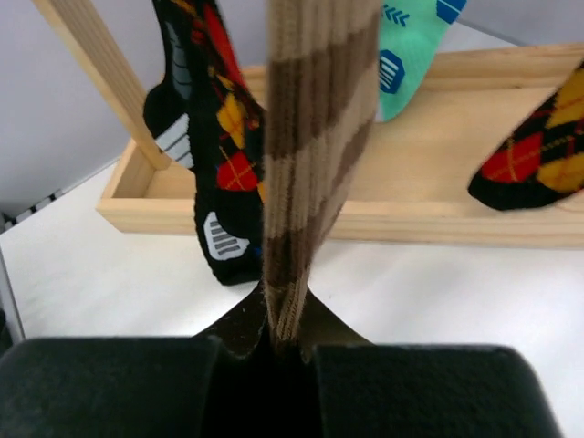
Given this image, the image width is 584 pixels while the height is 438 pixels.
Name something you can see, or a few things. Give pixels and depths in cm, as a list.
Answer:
- teal sock (410,55): 40.4 cm
- base tray (365,220): 33.6 cm

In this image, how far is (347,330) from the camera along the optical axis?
0.276 ft

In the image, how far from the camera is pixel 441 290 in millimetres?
327

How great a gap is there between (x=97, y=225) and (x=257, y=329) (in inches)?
16.99

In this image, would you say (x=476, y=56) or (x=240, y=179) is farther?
(x=476, y=56)

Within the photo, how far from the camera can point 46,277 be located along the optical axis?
1.359ft

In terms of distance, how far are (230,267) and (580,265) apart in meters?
0.32

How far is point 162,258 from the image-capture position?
0.40 m

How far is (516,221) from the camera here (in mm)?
305

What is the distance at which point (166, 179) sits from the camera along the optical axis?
0.46 meters

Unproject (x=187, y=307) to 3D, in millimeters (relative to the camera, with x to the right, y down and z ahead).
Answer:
(-106, 87, 362)

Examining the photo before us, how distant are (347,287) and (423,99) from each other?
0.896 ft

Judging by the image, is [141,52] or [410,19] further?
[141,52]

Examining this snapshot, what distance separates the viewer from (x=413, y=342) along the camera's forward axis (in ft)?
1.01

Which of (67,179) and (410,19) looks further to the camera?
(67,179)

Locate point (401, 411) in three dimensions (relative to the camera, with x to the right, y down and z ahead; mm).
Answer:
(9, 16, 30)

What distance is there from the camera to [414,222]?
32.7 cm

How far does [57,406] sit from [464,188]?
403 millimetres
